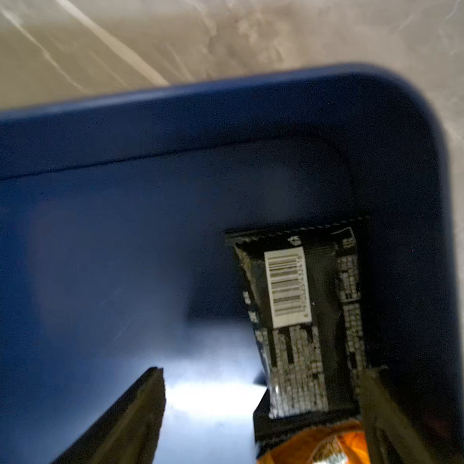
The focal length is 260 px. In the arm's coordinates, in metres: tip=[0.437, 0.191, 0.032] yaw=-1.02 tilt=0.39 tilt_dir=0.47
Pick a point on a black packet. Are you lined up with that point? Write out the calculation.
Black packet: pixel (308, 321)
Going straight down, the gripper lands at: (255, 366)
Offset right in the image ≈ 0.020 m
Offset up in the image ≈ 0.018 m
Image right, in the arm's axes = (cos(yaw), sin(yaw)) = (cos(-1.02), sin(-1.02)) = (0.523, -0.852)
Image up, in the arm's axes = (-sin(yaw), cos(yaw)) = (0.852, 0.523)
Move = offset right × image right + offset up × image up = 0.020 × (0.523, -0.852) + 0.018 × (0.852, 0.523) = (0.026, -0.008) m
New position = tip + move = (0.437, 0.191) + (0.026, -0.008) = (0.463, 0.183) m
Distance to move = √(0.026² + (-0.008)²) = 0.027 m
Lined up (within 0.02 m)? 0.027 ≥ 0.02, so no
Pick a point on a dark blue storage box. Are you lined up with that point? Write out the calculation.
Dark blue storage box: pixel (58, 271)
Going straight down, the gripper lands at: (255, 366)
Offset right in the image ≈ -0.084 m
Offset up in the image ≈ 0.034 m
Image right, in the arm's axes = (cos(yaw), sin(yaw)) = (cos(-1.02), sin(-1.02)) = (0.523, -0.852)
Image up, in the arm's axes = (-sin(yaw), cos(yaw)) = (0.852, 0.523)
Move = offset right × image right + offset up × image up = -0.084 × (0.523, -0.852) + 0.034 × (0.852, 0.523) = (-0.015, 0.089) m
New position = tip + move = (0.437, 0.191) + (-0.015, 0.089) = (0.422, 0.280) m
Distance to move = √((-0.015)² + 0.089²) = 0.090 m
Lined up (within 0.02 m)? 0.090 ≥ 0.02, so no
